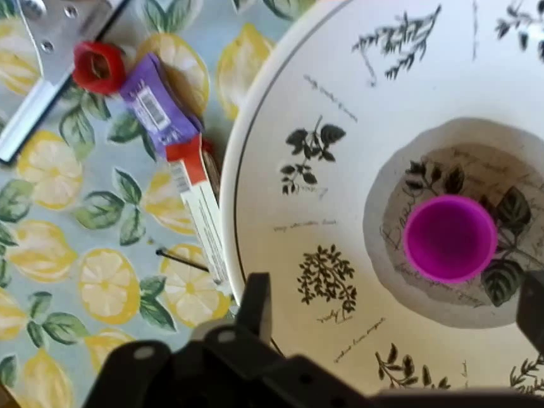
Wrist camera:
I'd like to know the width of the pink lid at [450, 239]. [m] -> That'd be about 0.063 meters.
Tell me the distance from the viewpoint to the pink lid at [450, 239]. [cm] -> The camera is 32.4 centimeters from the pink lid at [450, 239].
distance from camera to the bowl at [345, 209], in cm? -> 35.3 centimeters from the camera.
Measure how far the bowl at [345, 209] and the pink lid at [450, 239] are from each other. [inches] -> The distance is about 3.1 inches.
